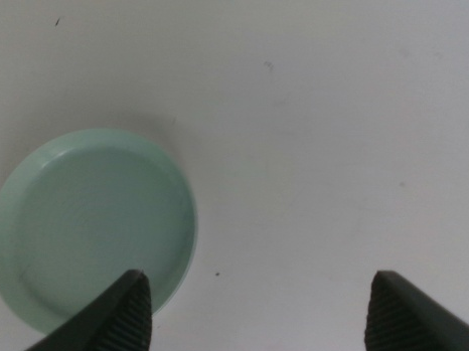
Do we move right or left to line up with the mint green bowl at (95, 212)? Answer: Left.
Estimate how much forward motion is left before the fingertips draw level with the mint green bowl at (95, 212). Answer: 11.7 inches.
